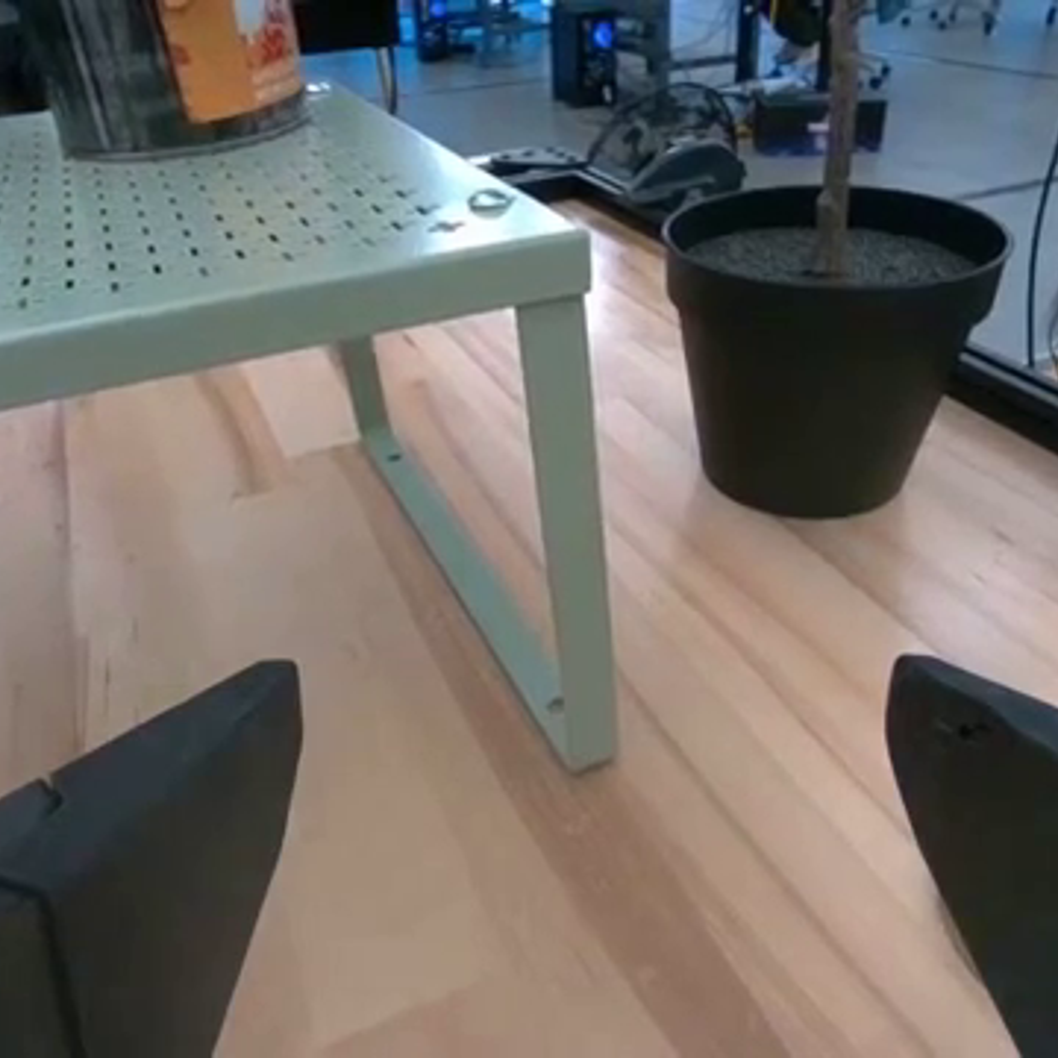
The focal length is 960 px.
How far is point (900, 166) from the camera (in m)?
3.732
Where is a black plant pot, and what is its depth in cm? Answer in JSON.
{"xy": [821, 357], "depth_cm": 31.2}
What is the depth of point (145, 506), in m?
0.403
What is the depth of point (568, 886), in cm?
23.6
